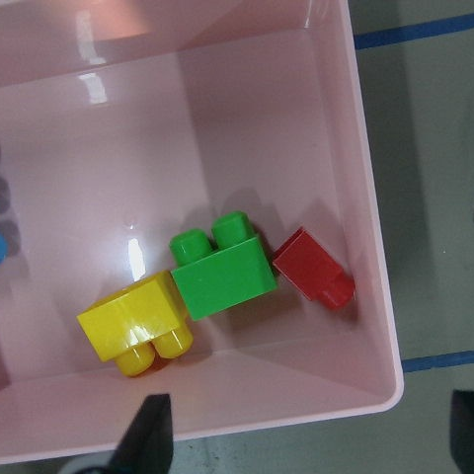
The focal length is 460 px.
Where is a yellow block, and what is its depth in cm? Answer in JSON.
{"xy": [146, 313], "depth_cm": 31.6}
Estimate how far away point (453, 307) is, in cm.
34.1
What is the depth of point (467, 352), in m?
0.34
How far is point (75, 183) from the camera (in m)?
0.34
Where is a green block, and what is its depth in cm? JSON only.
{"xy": [216, 278], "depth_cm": 31.0}
